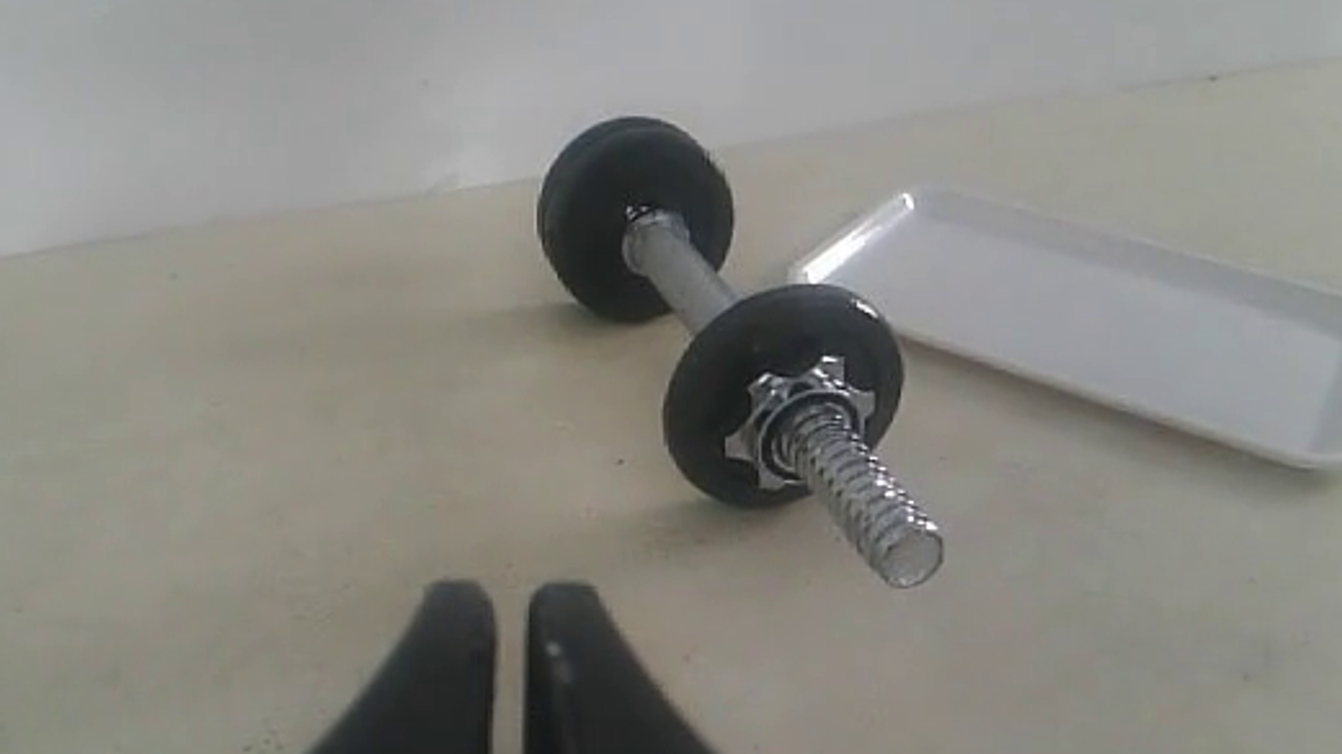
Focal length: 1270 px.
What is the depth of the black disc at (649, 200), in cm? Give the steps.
True size ≈ 7.7 cm
Endpoints: (560, 276), (706, 153)
Apparent size = √((706 - 560)² + (276 - 153)²) = 191 px
Distance from the camera = focal length · true size / apparent size = 1270 · 7.7 / 191 = 51.2 cm
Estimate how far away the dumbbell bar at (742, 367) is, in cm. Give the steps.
True size ≈ 6.8 cm
Endpoints: (669, 445), (819, 288)
Apparent size = √((819 - 669)² + (445 - 288)²) = 217 px
Distance from the camera = focal length · true size / apparent size = 1270 · 6.8 / 217 = 39.8 cm
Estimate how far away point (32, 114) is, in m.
0.55
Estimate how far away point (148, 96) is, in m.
0.57
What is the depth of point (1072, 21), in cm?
82.5
